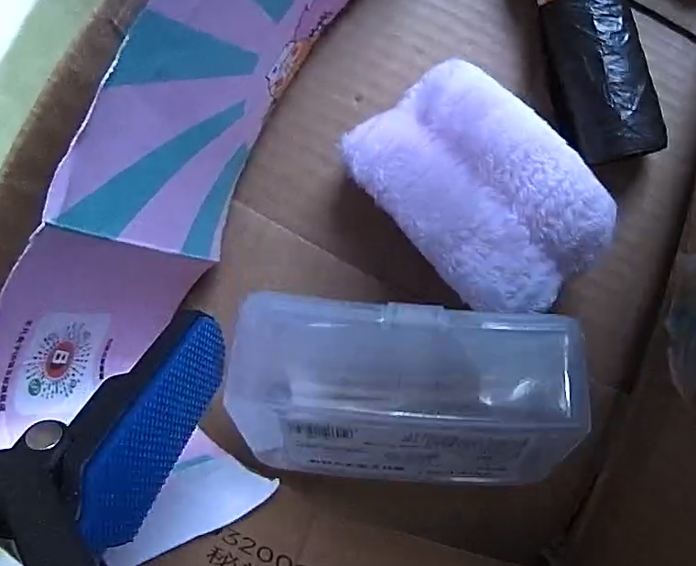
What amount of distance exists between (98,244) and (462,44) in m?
0.139

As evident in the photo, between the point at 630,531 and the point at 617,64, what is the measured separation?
0.487 feet

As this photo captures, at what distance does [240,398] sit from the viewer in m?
0.134

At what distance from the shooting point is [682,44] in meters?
0.176

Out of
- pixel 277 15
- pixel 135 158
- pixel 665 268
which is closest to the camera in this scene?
pixel 135 158

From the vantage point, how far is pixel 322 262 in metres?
0.185

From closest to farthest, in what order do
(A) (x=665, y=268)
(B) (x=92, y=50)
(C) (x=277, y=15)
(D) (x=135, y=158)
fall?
(B) (x=92, y=50)
(D) (x=135, y=158)
(C) (x=277, y=15)
(A) (x=665, y=268)

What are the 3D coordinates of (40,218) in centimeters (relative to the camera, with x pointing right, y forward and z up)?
(-6.0, 9.8, 0.9)

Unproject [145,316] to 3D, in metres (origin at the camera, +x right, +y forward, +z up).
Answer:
(-0.060, 0.160, -0.012)

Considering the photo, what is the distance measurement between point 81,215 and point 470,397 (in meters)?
0.095

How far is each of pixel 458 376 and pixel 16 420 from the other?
4.30 inches

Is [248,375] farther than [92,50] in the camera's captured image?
Yes

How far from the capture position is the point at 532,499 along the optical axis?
7.03 inches

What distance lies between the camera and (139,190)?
12.5cm

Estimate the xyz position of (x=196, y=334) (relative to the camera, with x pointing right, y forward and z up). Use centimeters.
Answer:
(-3.1, 11.3, -1.1)

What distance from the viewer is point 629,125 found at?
16.0cm

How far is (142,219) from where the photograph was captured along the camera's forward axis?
13.0 cm

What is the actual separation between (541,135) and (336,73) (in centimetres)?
7.6

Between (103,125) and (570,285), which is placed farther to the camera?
(570,285)

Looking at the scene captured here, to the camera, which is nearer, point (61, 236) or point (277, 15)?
point (61, 236)

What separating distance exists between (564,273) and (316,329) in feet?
0.242

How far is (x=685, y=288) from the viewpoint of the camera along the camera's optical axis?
0.497 feet

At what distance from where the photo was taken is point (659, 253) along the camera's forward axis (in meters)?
0.177
